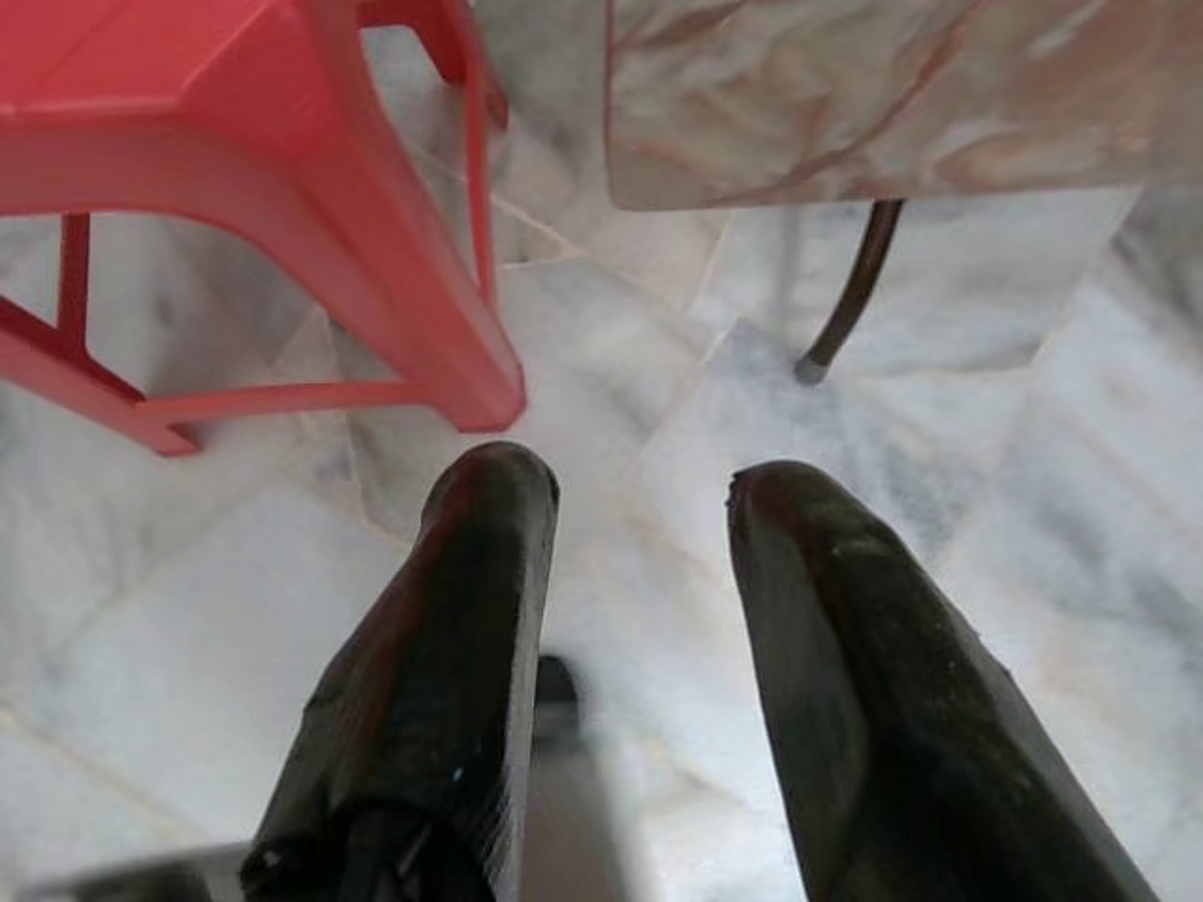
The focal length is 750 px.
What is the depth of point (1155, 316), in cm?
69.5
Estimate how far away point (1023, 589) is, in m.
0.658
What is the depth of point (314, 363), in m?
0.678
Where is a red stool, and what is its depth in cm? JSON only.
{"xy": [228, 113], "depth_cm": 23.8}
